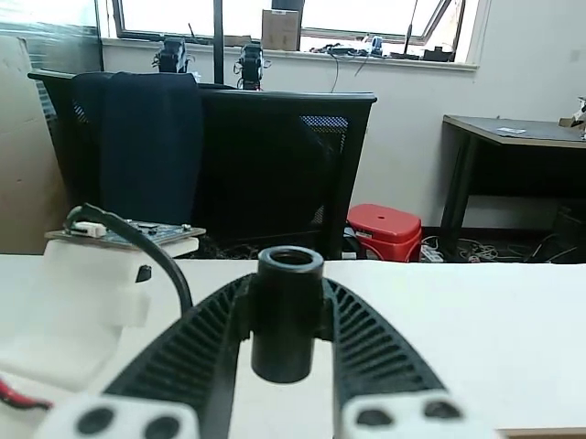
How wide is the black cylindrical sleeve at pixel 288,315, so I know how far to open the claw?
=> 22 millimetres
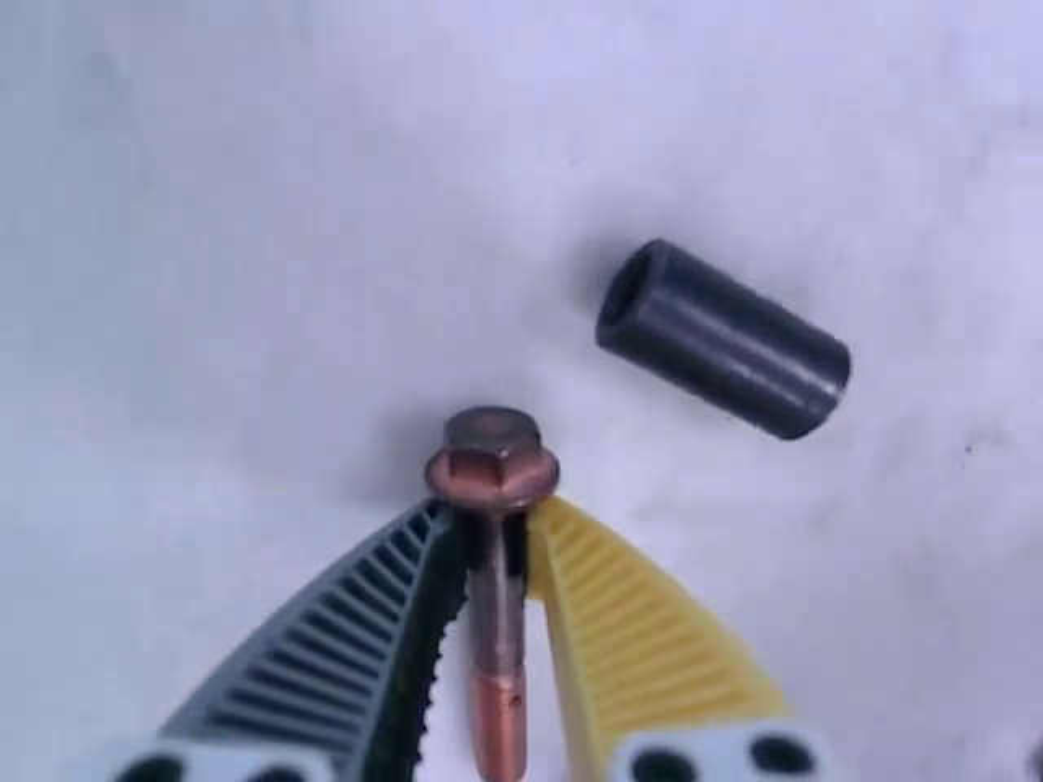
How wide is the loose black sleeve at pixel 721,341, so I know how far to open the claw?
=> 18 millimetres
